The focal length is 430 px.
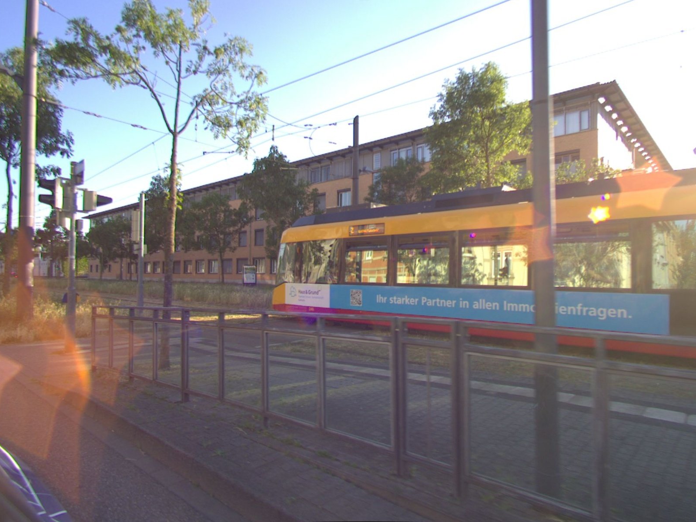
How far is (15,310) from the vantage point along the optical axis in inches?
459

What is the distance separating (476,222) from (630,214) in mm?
2893

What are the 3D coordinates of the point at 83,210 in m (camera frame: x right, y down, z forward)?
(-5.08, -0.95, 8.59)

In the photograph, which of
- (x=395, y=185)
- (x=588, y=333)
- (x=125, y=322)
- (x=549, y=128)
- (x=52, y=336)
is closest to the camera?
(x=549, y=128)

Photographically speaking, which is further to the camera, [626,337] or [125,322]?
[125,322]

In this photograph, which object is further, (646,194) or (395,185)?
(395,185)

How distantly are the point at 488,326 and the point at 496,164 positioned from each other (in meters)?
9.14

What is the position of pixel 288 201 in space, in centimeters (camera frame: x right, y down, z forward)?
(-289, -285, 2140)

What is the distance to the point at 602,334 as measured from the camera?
7.52 metres

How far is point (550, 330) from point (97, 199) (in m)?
9.14

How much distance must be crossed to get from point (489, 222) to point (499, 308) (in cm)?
174

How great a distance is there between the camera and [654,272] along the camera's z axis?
7.02 meters

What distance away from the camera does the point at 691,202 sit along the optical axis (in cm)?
668

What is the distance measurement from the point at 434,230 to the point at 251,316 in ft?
25.7

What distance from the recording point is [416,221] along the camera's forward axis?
10.3m

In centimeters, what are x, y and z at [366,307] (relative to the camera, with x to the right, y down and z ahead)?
(48, 118, 1131)

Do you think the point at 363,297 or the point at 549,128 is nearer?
the point at 549,128

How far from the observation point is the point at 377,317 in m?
11.1

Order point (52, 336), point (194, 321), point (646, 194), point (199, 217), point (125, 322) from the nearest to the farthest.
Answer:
point (646, 194) → point (52, 336) → point (125, 322) → point (194, 321) → point (199, 217)

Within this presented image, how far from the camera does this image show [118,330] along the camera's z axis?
11089mm

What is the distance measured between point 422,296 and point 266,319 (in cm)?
589

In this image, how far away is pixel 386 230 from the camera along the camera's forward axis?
36.2 feet

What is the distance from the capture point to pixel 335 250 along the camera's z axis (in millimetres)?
13795
